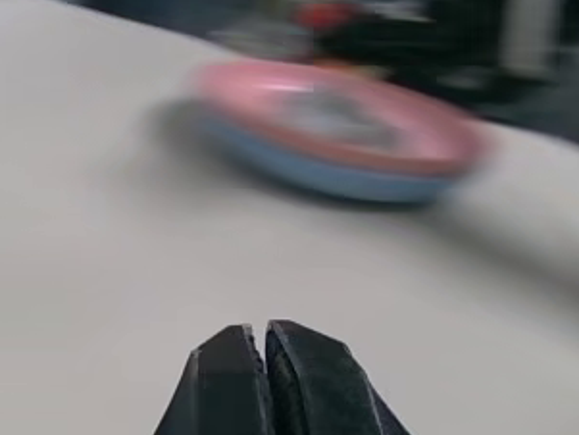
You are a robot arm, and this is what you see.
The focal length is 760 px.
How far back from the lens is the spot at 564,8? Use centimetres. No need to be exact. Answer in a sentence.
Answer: The spot at 564,8 has a depth from the camera of 36 centimetres.
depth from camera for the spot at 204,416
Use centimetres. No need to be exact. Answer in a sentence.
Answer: The estimated depth of the spot at 204,416 from the camera is 7 centimetres.
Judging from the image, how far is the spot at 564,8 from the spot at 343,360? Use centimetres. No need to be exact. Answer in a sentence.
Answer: The vector from the spot at 564,8 to the spot at 343,360 has a length of 32 centimetres.
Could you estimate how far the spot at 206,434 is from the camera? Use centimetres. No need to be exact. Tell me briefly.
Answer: The spot at 206,434 sits 7 centimetres from the camera.
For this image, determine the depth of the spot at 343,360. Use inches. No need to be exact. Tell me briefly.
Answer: The spot at 343,360 sits 3 inches from the camera.
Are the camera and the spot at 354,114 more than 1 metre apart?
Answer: no
